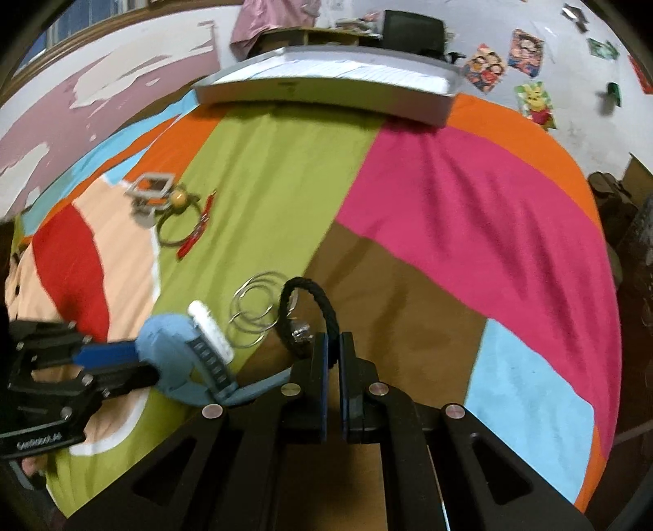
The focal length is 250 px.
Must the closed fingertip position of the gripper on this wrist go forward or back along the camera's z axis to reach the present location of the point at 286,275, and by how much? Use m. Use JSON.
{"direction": "forward", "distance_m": 0.056}

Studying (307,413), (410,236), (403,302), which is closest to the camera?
(307,413)

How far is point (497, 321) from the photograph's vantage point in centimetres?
14.9

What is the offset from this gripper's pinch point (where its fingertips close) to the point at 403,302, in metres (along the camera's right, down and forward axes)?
(0.050, -0.019, 0.033)

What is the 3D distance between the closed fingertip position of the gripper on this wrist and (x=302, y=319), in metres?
0.041

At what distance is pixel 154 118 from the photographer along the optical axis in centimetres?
62.6

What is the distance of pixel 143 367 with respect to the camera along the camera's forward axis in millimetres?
107

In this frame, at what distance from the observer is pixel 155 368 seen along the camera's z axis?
0.114m

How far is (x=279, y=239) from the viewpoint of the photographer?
197mm

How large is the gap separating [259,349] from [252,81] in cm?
26.9

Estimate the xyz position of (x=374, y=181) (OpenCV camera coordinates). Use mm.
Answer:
(39, -79, 197)

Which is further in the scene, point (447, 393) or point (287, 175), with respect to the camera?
point (287, 175)

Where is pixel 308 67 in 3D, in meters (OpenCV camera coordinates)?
(-0.031, -0.324, 0.289)

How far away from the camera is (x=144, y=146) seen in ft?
1.722

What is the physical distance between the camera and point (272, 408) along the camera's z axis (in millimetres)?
61

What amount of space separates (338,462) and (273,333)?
0.092 m

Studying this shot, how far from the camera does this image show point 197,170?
0.241 metres

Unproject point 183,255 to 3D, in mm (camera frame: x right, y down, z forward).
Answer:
(-126, -18, 193)

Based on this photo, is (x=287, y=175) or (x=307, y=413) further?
(x=287, y=175)

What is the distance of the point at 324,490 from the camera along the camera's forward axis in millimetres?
95

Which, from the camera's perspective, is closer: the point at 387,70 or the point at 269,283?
the point at 269,283

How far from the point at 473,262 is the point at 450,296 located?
0.035 m

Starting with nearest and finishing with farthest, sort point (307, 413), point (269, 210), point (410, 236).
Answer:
point (307, 413) < point (410, 236) < point (269, 210)

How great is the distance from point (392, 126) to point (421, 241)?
116mm

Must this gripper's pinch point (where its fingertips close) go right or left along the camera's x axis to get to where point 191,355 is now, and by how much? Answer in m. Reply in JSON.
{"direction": "left", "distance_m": 0.078}

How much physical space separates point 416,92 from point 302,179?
0.128 meters

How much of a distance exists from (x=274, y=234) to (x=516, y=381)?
0.215m
